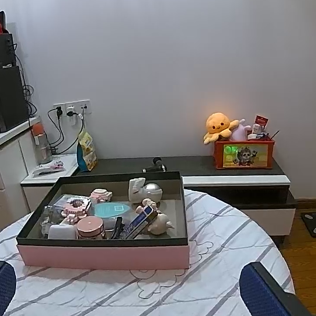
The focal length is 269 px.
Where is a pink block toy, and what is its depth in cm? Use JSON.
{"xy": [75, 207], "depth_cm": 50.1}
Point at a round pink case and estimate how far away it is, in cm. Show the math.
Position in the image: (90, 227)
Edges: (75, 227), (104, 227)
Size in the image = 104 - 75 = 29 px
Actual size ≈ 4.6 cm
Distance = focal length · actual size / size in the image = 269 · 4.6 / 29 = 42.7 cm
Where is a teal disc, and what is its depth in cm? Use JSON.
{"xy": [114, 209], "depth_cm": 49.4}
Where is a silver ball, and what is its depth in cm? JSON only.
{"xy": [153, 188], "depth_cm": 53.9}
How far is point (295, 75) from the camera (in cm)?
122.9
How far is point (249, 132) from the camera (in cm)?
135.0
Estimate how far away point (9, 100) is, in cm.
140.0
